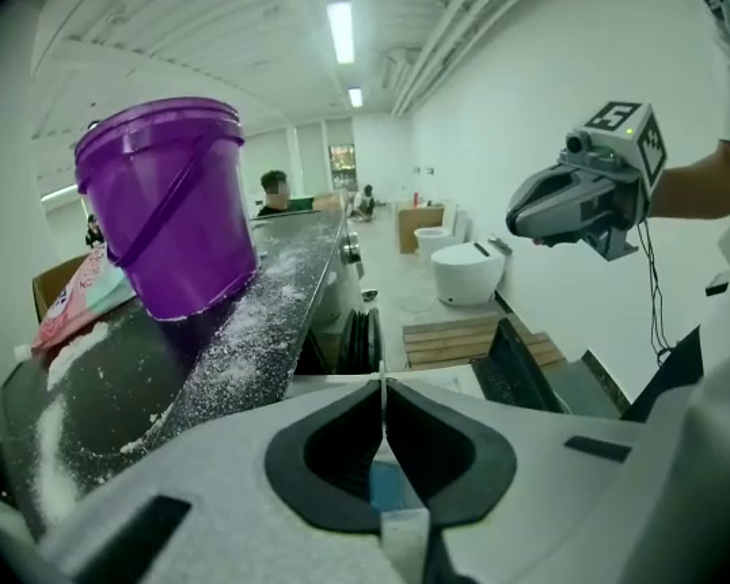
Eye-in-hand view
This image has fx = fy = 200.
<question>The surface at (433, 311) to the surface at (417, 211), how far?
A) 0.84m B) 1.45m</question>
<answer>B</answer>
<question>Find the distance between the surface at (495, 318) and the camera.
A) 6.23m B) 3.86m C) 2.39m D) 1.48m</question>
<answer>D</answer>
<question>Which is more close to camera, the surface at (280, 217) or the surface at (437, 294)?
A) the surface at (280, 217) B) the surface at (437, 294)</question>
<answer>A</answer>
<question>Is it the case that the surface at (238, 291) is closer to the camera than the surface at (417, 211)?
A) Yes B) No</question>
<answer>A</answer>
